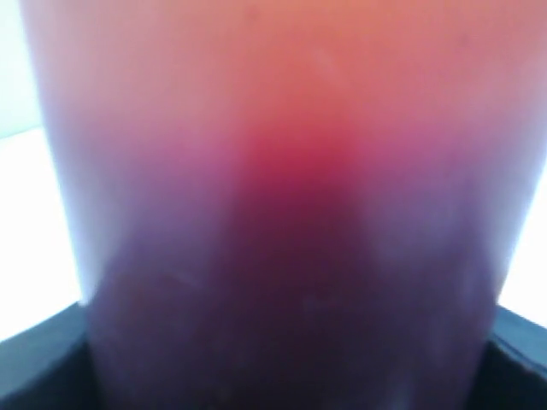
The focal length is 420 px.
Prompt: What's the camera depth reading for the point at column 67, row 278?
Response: 16.8 cm

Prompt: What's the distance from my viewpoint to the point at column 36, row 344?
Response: 6.9 cm

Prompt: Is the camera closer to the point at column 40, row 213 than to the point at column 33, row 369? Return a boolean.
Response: false

